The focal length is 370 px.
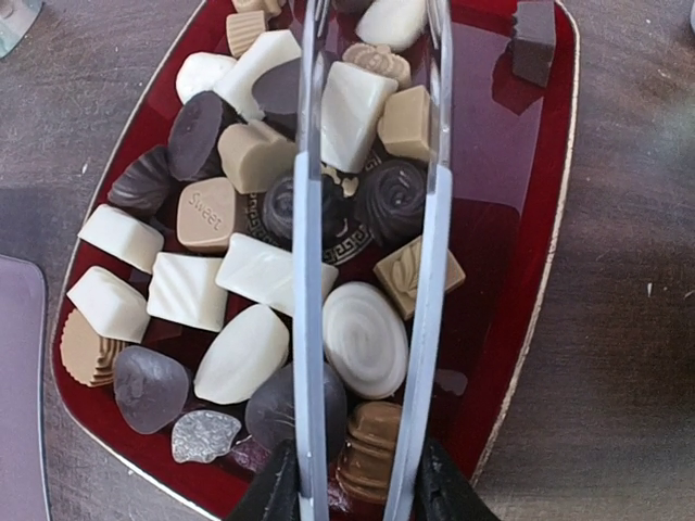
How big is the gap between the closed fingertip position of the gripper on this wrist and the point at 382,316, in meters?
0.04

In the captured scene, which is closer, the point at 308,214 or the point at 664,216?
the point at 308,214

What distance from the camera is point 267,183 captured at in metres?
0.12

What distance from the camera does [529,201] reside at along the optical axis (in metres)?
0.12

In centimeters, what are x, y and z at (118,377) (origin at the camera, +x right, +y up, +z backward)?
(-8.5, -4.3, -11.0)

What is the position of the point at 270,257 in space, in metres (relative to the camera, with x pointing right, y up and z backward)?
(-0.025, 0.000, -0.112)

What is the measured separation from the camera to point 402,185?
0.11 metres

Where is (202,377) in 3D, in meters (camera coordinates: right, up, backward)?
(-0.049, -0.039, -0.109)

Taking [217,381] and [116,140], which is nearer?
[217,381]

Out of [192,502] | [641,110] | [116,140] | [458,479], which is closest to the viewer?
[458,479]

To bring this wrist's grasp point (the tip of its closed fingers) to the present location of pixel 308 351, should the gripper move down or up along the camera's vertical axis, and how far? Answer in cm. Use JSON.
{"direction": "up", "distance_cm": 3.4}

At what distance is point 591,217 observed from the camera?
0.389ft

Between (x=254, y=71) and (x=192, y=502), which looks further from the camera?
(x=254, y=71)

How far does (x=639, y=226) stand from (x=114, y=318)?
0.20 metres

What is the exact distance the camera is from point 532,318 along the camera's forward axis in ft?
0.31

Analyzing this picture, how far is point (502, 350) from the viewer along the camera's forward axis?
0.10m

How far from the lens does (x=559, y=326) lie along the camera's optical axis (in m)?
0.11

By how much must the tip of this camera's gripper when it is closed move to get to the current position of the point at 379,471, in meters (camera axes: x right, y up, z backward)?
(0.006, -0.007, -0.001)

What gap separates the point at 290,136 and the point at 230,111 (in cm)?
2.8

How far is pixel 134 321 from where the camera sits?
0.12 m

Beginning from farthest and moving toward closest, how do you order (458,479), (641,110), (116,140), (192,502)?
(116,140) > (641,110) > (192,502) > (458,479)

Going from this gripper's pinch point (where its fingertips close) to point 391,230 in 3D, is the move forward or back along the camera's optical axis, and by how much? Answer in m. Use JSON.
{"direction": "forward", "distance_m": 0.020}

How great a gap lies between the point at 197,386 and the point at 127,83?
0.17m

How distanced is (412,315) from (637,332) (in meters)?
0.09

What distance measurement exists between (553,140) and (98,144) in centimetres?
21.0

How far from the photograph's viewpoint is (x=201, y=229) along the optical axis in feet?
0.40

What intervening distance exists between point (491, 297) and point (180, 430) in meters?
0.12
